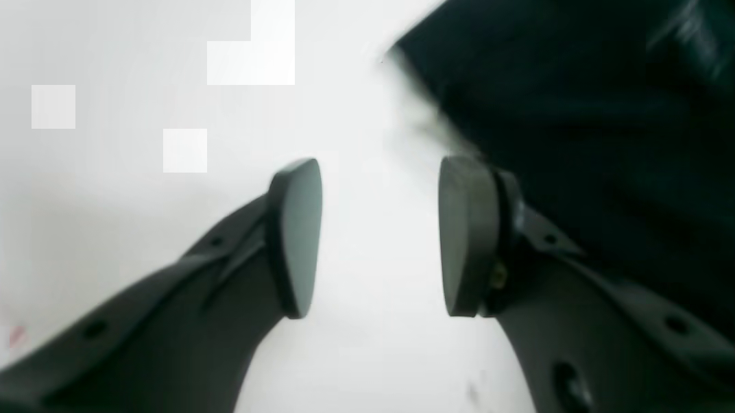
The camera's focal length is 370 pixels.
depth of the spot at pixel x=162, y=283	7.0cm
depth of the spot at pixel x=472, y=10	20.7cm
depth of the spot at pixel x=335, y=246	22.1cm
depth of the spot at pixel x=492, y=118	20.1cm
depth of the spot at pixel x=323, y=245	22.3cm
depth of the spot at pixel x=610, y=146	19.2cm
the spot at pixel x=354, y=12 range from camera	22.6cm
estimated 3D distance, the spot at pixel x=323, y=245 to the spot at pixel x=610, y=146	16.9cm
